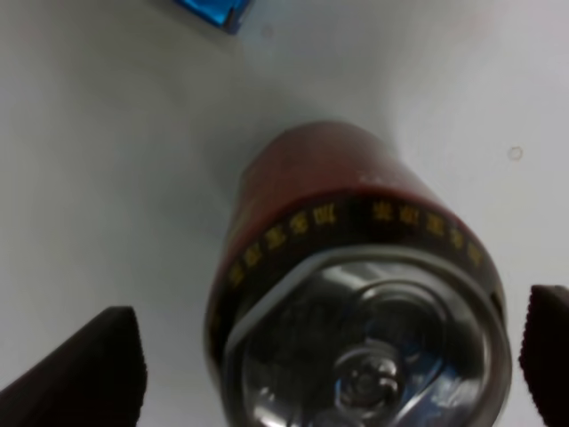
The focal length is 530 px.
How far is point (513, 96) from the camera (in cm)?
19.2
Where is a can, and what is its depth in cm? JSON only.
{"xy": [356, 294], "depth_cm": 9.5}
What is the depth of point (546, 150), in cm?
19.8
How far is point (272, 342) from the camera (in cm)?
9.8
